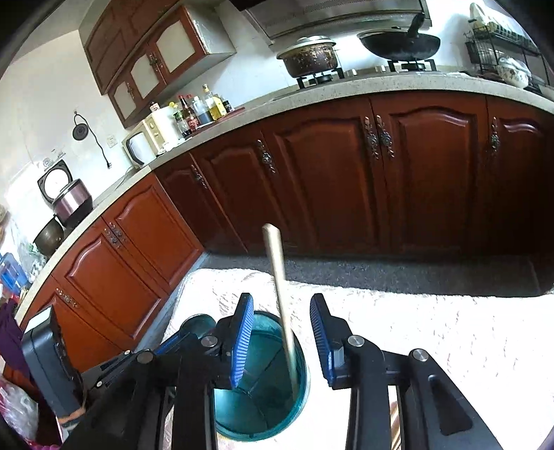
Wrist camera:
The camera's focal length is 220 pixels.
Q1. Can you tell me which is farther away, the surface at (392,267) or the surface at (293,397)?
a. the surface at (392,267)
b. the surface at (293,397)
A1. a. the surface at (392,267)

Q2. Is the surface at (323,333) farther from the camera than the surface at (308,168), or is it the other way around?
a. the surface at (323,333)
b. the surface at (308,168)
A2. b. the surface at (308,168)

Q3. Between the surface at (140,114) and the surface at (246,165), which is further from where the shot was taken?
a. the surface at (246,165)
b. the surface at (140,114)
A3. b. the surface at (140,114)

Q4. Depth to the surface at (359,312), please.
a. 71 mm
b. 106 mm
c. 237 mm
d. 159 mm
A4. c. 237 mm

